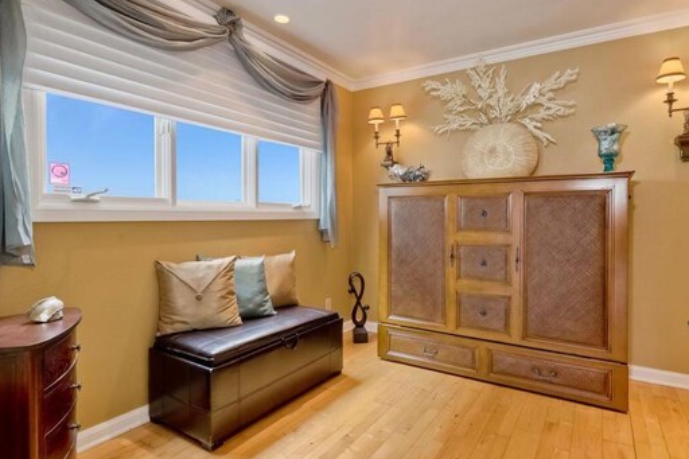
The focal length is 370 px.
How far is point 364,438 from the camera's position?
2.04m

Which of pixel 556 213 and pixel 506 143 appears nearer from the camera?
pixel 556 213

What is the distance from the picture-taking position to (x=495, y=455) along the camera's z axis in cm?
183

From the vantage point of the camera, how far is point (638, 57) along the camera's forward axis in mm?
2508

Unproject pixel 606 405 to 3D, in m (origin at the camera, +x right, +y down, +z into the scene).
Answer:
(1.65, 1.11, 2.19)

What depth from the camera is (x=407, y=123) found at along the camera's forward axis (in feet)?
11.8

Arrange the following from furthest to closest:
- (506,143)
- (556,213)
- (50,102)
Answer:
(506,143) > (556,213) > (50,102)

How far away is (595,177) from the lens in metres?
2.20

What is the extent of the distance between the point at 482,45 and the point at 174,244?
110 inches

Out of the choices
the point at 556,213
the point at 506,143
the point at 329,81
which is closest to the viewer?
the point at 556,213

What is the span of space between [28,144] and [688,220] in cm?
394

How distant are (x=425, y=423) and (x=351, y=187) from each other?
2452 mm

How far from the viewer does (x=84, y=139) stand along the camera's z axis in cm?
213

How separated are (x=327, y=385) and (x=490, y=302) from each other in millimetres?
1324

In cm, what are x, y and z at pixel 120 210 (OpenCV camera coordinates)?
(-122, -11, 216)

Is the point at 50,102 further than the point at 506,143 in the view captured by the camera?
No

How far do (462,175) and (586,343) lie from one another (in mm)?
1658

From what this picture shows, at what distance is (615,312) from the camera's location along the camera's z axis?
217 cm

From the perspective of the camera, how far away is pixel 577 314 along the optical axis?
7.55 ft

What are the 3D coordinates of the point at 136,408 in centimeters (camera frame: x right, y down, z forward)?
(-119, 103, 226)

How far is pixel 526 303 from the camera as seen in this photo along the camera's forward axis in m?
2.47

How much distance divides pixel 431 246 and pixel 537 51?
1.83 m

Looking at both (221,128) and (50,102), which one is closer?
(50,102)
